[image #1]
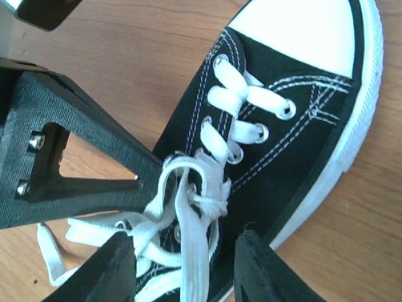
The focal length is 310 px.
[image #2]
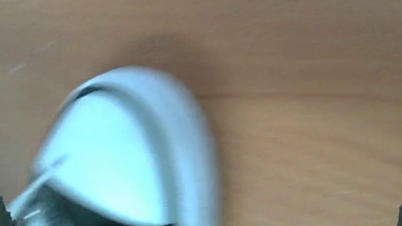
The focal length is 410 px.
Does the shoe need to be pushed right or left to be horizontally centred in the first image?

left

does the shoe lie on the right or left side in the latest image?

left

